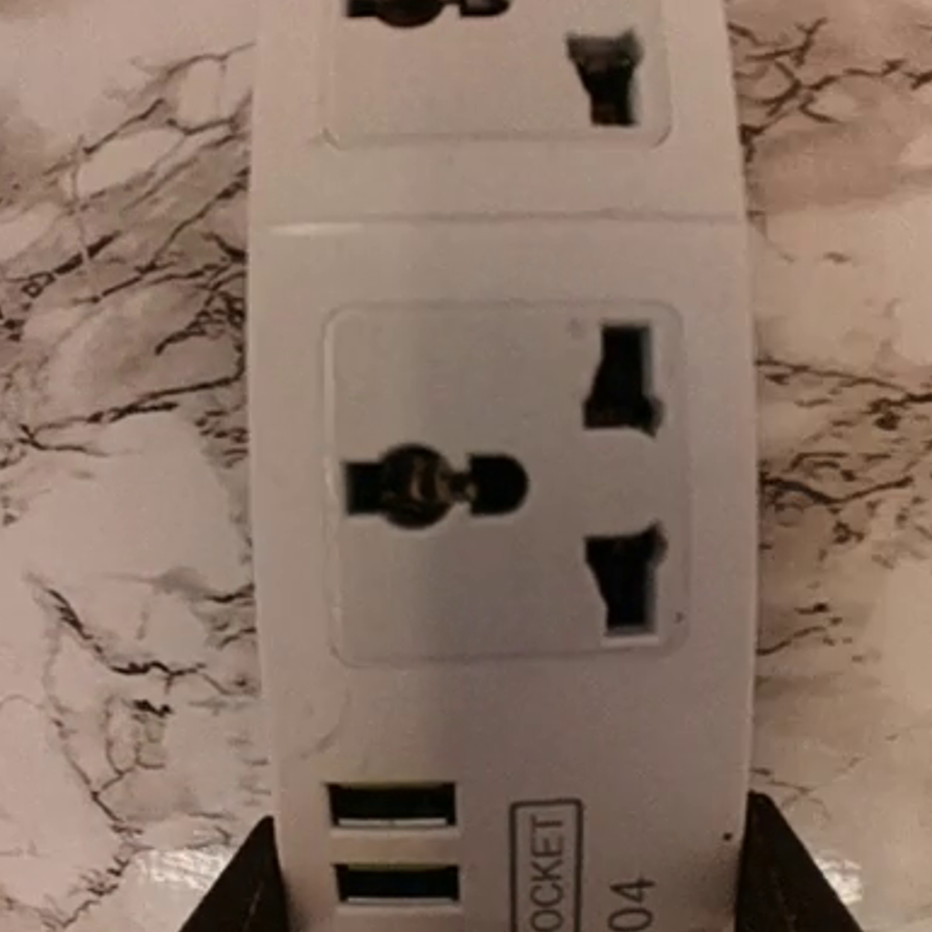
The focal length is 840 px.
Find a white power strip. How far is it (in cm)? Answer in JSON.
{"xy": [507, 436], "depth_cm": 7.8}
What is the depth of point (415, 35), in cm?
7.8
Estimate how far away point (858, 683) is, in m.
0.106
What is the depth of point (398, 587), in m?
0.077
